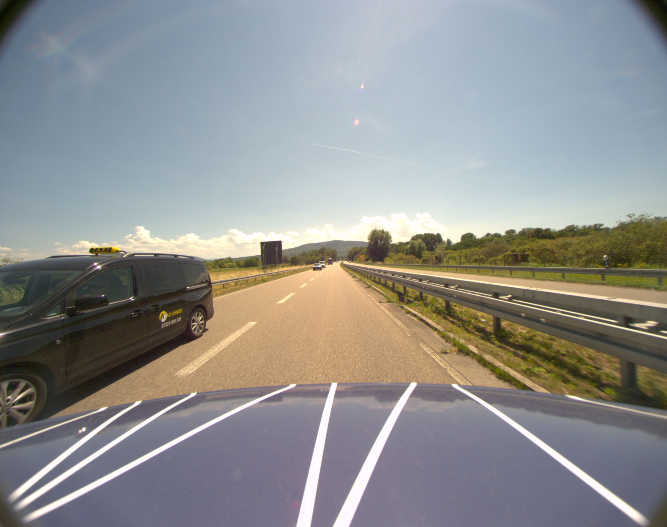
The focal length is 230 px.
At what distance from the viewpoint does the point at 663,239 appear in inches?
753

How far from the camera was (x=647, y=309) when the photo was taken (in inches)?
258

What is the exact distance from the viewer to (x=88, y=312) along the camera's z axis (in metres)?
2.83

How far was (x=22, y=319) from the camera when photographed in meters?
2.98

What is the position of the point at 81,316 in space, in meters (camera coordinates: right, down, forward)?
(-3.07, 0.60, 2.83)

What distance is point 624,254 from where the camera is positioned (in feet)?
68.1

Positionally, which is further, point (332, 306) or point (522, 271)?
point (522, 271)

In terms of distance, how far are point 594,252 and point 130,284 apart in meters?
32.6

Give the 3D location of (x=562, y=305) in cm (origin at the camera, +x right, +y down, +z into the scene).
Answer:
(726, 126, 746)

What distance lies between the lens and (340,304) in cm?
926

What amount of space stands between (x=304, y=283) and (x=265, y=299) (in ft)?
27.4

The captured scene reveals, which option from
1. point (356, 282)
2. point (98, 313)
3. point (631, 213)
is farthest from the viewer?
point (631, 213)

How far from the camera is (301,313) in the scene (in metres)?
7.85

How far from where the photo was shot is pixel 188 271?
5138mm

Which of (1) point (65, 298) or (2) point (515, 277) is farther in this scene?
(2) point (515, 277)

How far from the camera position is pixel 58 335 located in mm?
2603

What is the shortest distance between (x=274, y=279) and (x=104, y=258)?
67.6 feet

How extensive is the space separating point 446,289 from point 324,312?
3.83m

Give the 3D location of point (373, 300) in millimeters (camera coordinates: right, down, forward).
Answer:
(1618, 1426, 9850)

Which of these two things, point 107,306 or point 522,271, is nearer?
point 107,306

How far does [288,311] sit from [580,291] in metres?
12.4

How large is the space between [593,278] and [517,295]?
779 cm

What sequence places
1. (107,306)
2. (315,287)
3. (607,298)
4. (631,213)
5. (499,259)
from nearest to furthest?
(107,306), (607,298), (315,287), (631,213), (499,259)
